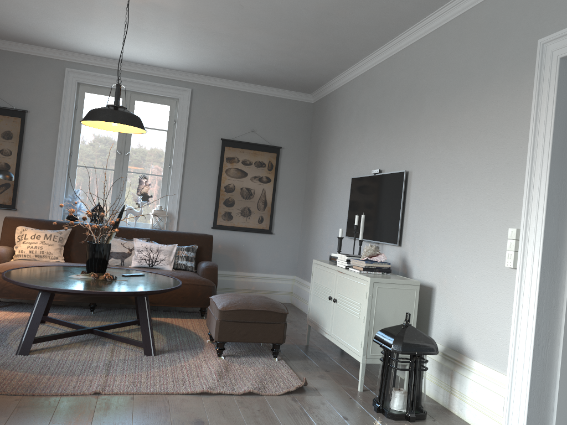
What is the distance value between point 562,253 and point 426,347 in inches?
35.2

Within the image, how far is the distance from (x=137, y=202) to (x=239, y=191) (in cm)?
125

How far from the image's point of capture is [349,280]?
140 inches

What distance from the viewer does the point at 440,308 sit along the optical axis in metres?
3.34

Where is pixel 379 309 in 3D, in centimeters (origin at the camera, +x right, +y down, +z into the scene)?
(64, 67, 328)

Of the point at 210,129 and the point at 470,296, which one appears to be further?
the point at 210,129

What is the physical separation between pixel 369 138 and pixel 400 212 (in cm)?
107

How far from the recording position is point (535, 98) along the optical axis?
2654 millimetres

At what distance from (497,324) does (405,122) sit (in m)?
1.89

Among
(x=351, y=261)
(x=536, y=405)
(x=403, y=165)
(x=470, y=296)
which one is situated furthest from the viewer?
(x=403, y=165)

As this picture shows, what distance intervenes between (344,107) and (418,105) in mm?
1605

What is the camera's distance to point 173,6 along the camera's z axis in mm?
4059

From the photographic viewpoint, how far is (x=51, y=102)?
18.5ft

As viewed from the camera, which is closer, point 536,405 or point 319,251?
point 536,405

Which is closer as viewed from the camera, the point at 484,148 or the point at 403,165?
the point at 484,148

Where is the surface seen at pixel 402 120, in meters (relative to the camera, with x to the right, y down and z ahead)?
(1.00, -0.74, 4.12)

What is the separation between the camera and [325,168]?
228 inches

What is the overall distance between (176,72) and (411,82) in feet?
10.1

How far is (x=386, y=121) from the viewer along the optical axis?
14.5 feet

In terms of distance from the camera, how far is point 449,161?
3424mm

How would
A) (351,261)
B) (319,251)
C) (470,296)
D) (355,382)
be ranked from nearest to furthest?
(470,296)
(355,382)
(351,261)
(319,251)

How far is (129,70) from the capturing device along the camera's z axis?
19.2 feet

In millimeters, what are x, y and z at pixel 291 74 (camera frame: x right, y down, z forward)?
(92, -1542, 5611)
